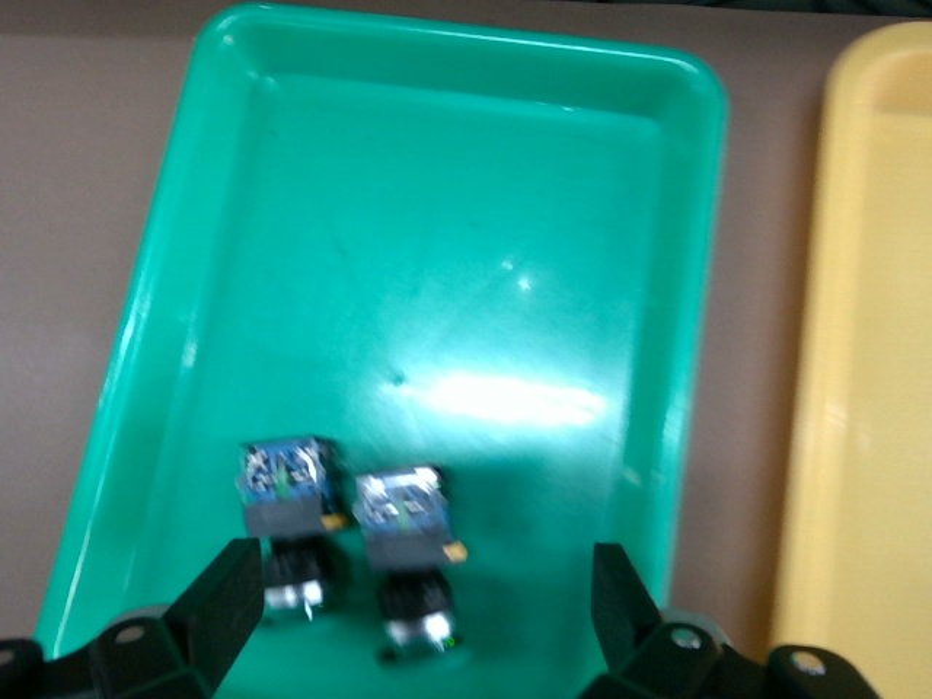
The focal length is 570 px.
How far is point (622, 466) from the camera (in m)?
0.249
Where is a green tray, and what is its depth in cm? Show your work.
Location: (437, 264)
Opposite edges: (119, 333), (691, 404)
Span in the image = sqrt((691 - 119)**2 + (404 - 333)**2) = 576 px
Actual span ~ 25.2 cm
Distance = focal length * actual span / span in the image = 570 * 25.2 / 576 = 24.9 cm
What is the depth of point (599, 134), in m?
0.277
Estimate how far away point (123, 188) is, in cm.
29.0
